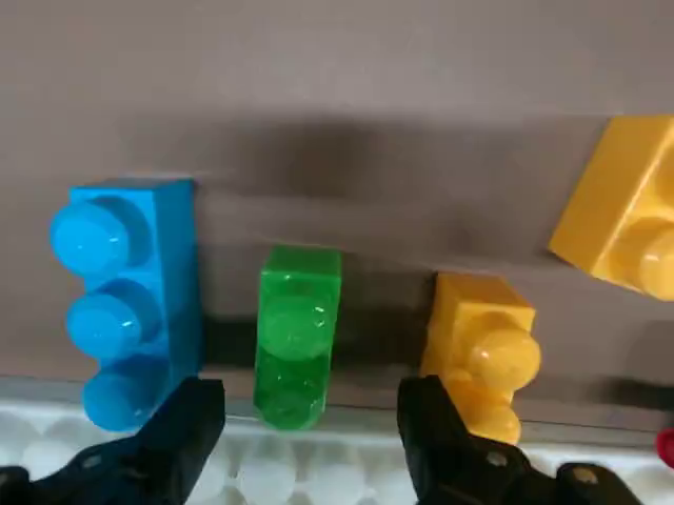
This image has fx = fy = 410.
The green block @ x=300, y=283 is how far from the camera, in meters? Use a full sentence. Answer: From the lens, the green block @ x=300, y=283 is about 0.154 m away.
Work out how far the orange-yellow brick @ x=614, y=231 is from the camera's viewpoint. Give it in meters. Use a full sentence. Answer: In camera coordinates, the orange-yellow brick @ x=614, y=231 has a depth of 0.150 m.
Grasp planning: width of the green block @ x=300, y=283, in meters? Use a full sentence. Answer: The width of the green block @ x=300, y=283 is 0.026 m.
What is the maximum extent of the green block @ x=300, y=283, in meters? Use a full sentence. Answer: Measured along its longest side, the green block @ x=300, y=283 is about 0.075 m.
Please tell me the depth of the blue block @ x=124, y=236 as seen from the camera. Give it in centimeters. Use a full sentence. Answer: The blue block @ x=124, y=236 is at a depth of 13.4 cm.
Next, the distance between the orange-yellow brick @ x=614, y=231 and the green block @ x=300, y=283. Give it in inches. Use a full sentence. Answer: Between the orange-yellow brick @ x=614, y=231 and the green block @ x=300, y=283, the distance is 4.6 in.
